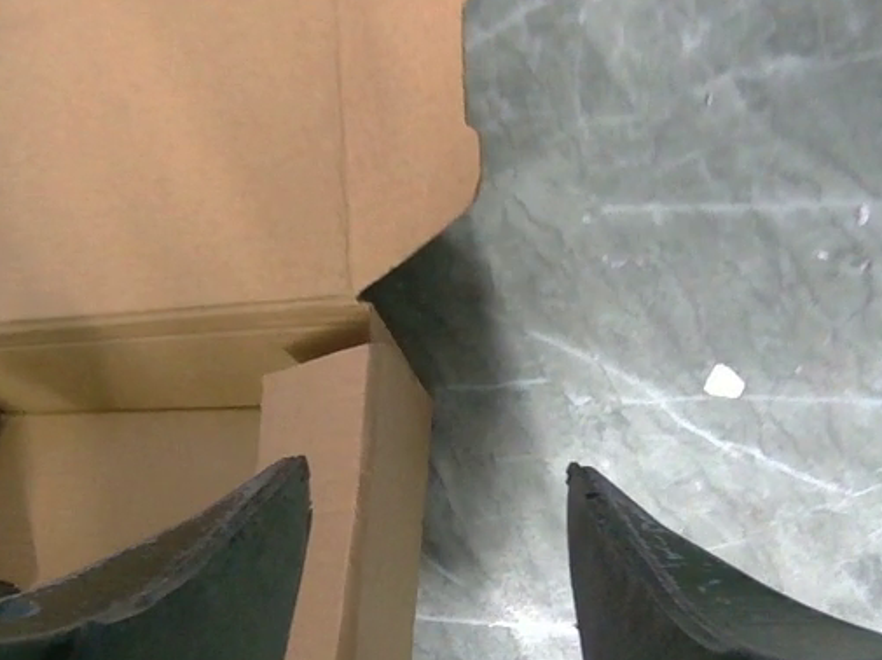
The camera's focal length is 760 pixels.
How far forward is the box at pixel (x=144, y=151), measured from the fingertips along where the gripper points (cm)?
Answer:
10.4 cm
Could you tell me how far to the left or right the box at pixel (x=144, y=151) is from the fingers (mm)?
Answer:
left: 86 mm
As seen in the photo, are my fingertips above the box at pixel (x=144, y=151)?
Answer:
no
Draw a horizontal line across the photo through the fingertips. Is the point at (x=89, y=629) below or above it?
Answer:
below
